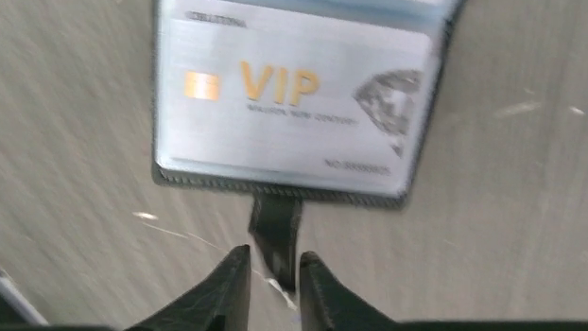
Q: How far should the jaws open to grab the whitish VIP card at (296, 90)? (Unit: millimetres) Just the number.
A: 65
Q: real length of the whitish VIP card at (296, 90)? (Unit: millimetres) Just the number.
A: 99
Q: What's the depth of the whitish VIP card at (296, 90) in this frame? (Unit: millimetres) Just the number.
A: 146
